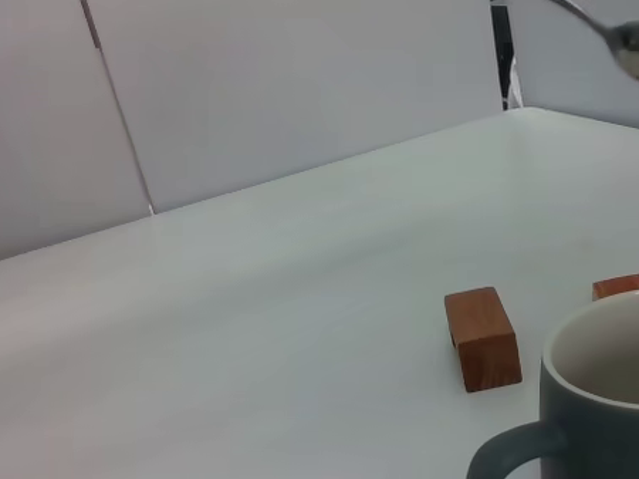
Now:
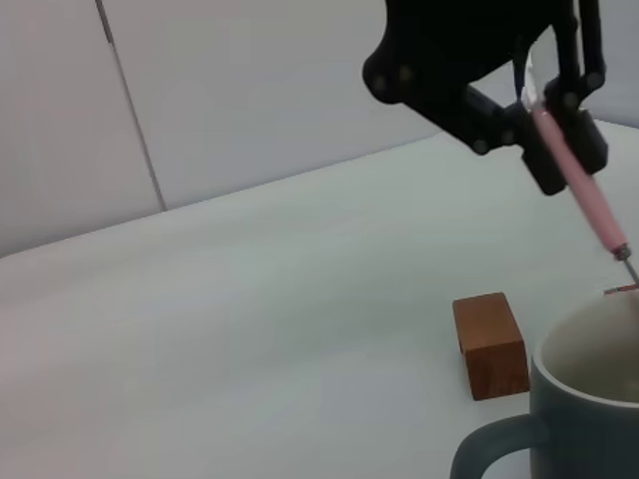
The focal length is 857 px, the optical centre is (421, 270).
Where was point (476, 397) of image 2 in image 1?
[469, 389]
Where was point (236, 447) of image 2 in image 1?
[233, 442]
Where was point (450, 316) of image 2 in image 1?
[442, 310]
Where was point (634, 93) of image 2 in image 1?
[618, 90]
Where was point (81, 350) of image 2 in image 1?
[76, 352]
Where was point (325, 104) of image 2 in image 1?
[313, 105]
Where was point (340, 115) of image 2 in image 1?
[328, 117]
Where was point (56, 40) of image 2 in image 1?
[44, 45]
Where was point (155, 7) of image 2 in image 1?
[142, 12]
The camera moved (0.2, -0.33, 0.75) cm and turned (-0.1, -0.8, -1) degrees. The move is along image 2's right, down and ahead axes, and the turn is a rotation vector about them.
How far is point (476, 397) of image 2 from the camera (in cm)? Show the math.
Match in image 1: (469, 389)
Lens distortion: small
Without the rotation = (469, 389) rotated by (0.1, 0.8, 1) degrees = (479, 389)
Parallax in y = 389 - 397 = -8 px, too small to triangulate
Depth ≈ 42.8 cm
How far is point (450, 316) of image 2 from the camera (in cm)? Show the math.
Match in image 1: (442, 310)
Lens distortion: small
Without the rotation = (442, 310) rotated by (0.1, 0.8, 1) degrees = (453, 309)
Parallax in y = 309 - 316 = -7 px, too small to triangulate
Depth ≈ 52.2 cm
